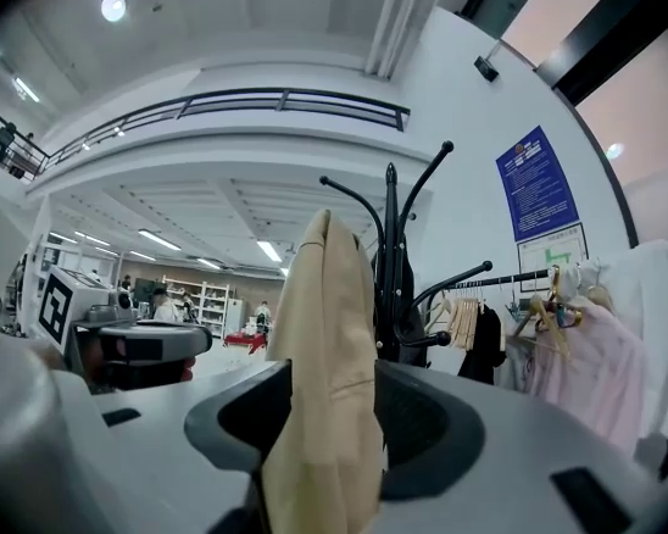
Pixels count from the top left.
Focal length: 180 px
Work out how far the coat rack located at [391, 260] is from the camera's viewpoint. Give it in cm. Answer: 35.7 cm
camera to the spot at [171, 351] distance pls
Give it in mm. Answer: 123 mm
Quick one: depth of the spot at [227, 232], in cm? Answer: 319.8 cm
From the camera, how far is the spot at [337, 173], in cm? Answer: 128.8 cm
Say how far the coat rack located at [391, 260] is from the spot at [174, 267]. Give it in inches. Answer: 260.7 in
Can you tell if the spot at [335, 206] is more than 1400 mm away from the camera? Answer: yes
